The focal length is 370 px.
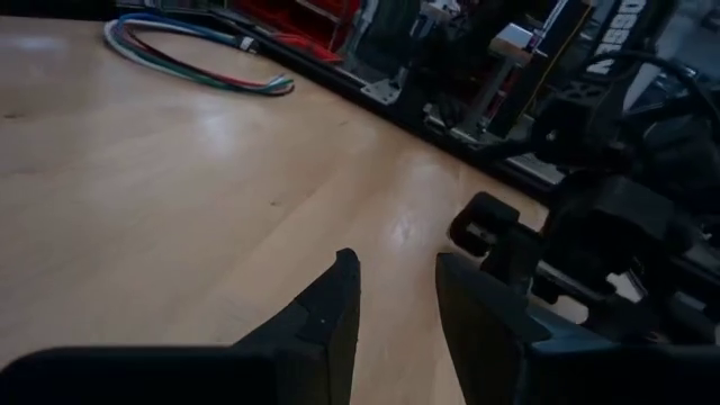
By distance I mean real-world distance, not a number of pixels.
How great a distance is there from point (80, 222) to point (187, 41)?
396 millimetres

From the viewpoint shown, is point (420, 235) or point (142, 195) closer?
point (142, 195)

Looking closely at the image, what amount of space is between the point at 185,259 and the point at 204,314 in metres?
0.038

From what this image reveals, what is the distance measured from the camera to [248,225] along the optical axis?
0.804 ft

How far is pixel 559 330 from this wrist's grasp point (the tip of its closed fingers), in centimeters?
5.3

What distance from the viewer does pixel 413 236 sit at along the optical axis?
0.323m

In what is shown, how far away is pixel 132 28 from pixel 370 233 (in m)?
0.395

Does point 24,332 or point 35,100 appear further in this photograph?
point 35,100

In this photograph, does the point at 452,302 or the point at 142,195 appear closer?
the point at 452,302

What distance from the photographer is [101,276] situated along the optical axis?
173 millimetres

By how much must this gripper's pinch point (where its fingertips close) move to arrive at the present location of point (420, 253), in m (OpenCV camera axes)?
(0.038, 0.021, 0.196)

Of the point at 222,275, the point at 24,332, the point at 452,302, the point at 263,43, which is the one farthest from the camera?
the point at 263,43

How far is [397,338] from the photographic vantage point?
220mm

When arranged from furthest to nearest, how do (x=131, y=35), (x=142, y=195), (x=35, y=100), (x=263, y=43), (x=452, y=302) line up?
1. (x=263, y=43)
2. (x=131, y=35)
3. (x=35, y=100)
4. (x=142, y=195)
5. (x=452, y=302)

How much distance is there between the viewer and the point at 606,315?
0.270 metres

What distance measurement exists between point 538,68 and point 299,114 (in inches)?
152.04

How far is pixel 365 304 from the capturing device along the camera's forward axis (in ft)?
0.758

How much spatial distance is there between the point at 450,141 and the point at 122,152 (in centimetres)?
44.1

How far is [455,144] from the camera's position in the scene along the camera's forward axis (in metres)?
0.566

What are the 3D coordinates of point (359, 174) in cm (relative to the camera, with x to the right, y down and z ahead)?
(-0.3, -3.2, 37.9)

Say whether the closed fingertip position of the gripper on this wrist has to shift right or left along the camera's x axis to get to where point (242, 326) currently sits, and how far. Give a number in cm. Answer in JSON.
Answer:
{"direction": "left", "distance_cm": 7.0}

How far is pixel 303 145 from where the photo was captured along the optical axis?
14.94 inches

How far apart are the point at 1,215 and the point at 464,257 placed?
31.3 centimetres

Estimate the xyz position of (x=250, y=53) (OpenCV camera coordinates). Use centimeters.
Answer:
(-17.7, -24.1, 57.3)

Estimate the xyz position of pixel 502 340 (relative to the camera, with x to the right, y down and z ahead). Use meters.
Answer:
(0.025, 0.024, 0.065)

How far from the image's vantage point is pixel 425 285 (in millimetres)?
274

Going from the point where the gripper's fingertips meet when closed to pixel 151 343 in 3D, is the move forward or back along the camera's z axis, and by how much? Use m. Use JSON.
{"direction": "forward", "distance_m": 0.048}
